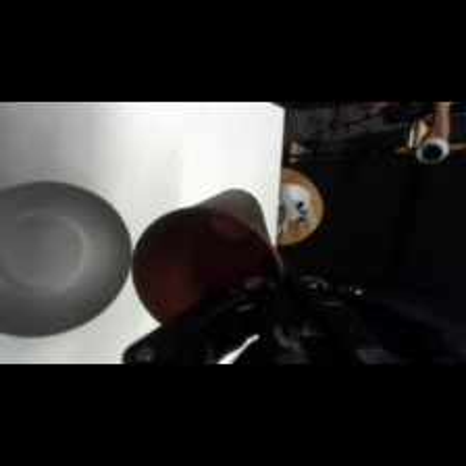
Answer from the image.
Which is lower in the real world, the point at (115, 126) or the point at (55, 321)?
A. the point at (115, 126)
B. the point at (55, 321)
A
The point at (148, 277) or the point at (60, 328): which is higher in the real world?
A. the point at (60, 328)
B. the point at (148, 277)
B
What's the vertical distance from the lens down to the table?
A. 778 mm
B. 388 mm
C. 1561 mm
B
